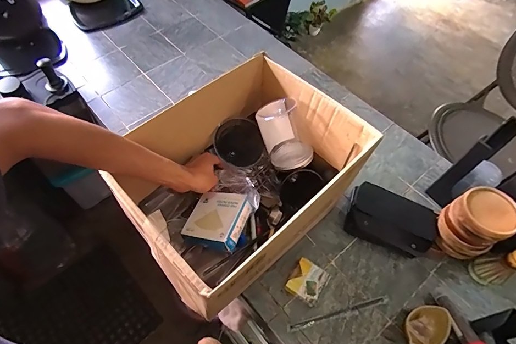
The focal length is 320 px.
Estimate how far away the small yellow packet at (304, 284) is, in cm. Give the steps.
Endpoints: (316, 264), (297, 296)
True span ≈ 7.4 cm
Span in the image = √((316 − 297)² + (296 − 264)²) = 37 px
Depth = focal length × true span / span in the image = 320 × 7.4 / 37 = 64.0 cm
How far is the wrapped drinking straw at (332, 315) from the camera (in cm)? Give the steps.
Endpoints: (288, 330), (387, 299)
True span ≈ 20.2 cm
Span in the image = √((387 − 288)² + (330 − 299)²) = 104 px
Depth = focal length × true span / span in the image = 320 × 20.2 / 104 = 62.2 cm
